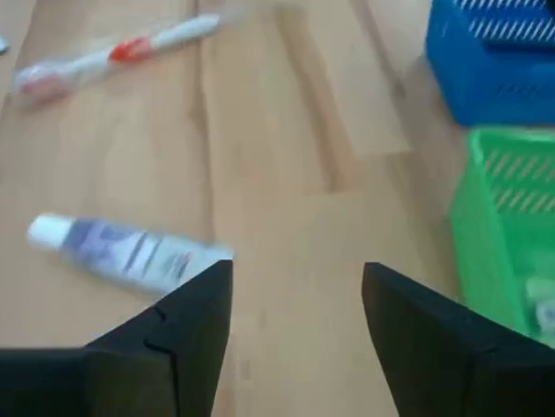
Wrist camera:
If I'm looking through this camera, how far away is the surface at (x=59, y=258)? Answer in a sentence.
In this image, the depth of the surface at (x=59, y=258) is roughly 19.7 centimetres.
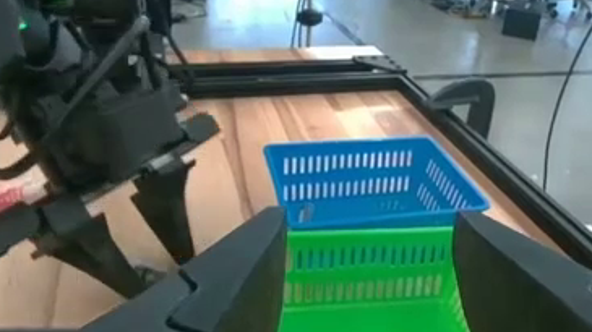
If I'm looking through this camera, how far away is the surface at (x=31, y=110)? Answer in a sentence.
In this image, the depth of the surface at (x=31, y=110) is roughly 29.8 centimetres.
